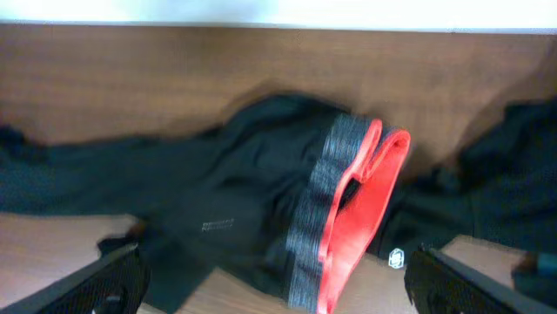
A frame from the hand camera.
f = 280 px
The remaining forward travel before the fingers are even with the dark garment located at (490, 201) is 17.2 cm.
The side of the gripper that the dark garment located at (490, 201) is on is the right.
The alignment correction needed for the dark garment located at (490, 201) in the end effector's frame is 22.0 cm to the right and 9.1 cm down.
